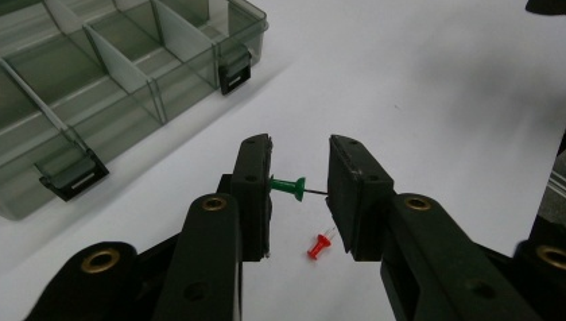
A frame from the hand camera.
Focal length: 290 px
Find the depth of the small green plastic push pin at x=287, y=185. I need it in mm. Tell me briefly. That's 99 millimetres.
Estimate the distance from the camera to the point at x=183, y=57. I need it in mm. Tell me briefly. About 220 millimetres from the camera.
How far away does the point at x=100, y=104 sit from the point where this was shot, in mm? Tell me briefly. The camera is 198 millimetres from the point at x=100, y=104.
Work out how far the point at x=120, y=115 is from the small green plastic push pin at x=287, y=185. I need it in mm. Tell me briefly. Close to 113 millimetres.
Tell me the distance from the viewpoint to the small red plastic push pin at x=318, y=246. I need it in mm. Tell me briefly. Maybe 165 millimetres.
What depth does the camera see the point at x=333, y=309 at, in mm? Tell me briefly. Around 156 millimetres.
